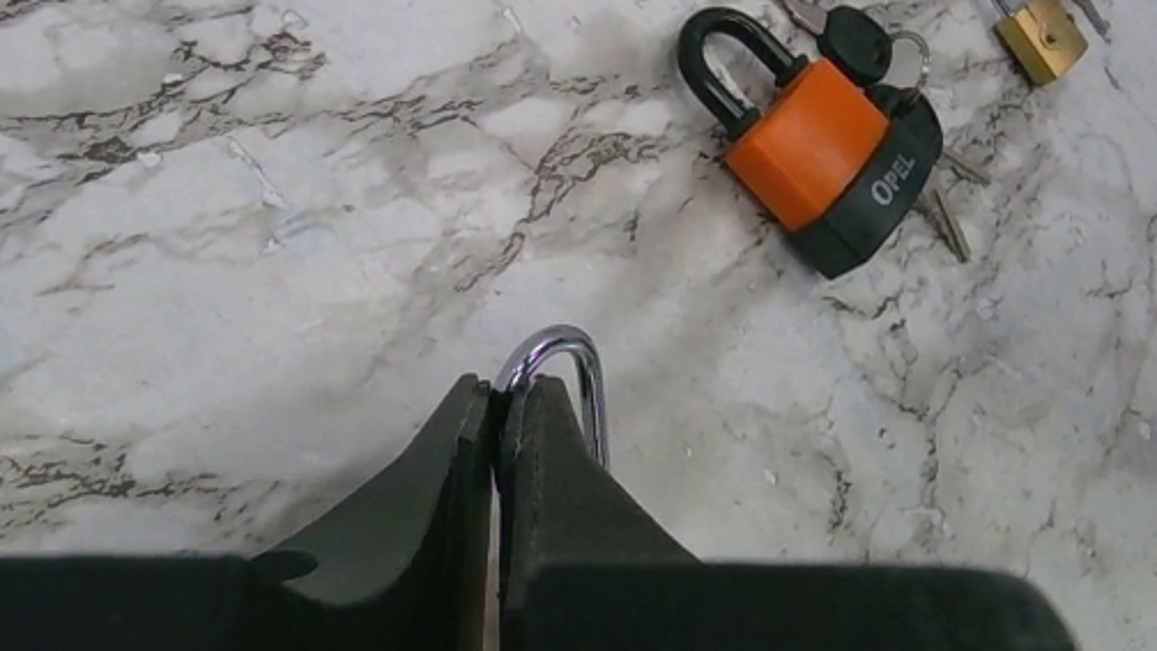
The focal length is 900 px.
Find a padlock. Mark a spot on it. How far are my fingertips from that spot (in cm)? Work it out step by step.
Where the fingertips would meet: pixel (505, 398), depth ≈ 14.9 cm
Padlock: pixel (840, 169), depth ≈ 21.9 cm
Forward = object depth − fingertip depth = 21.9 − 14.9 = 7.0 cm
Right of the fingertips ≈ 7.8 cm
Down from the fingertips ≈ -4.7 cm
Distance = √(forward² + right² + down²) = √(7.0² + 7.8² + (-4.7)²) = 11.5 cm
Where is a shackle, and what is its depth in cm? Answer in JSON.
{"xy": [732, 111], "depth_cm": 22.3}
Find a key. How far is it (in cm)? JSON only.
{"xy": [854, 42], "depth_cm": 25.9}
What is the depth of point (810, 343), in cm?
22.9
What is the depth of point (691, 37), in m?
0.225
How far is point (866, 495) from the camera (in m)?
0.224
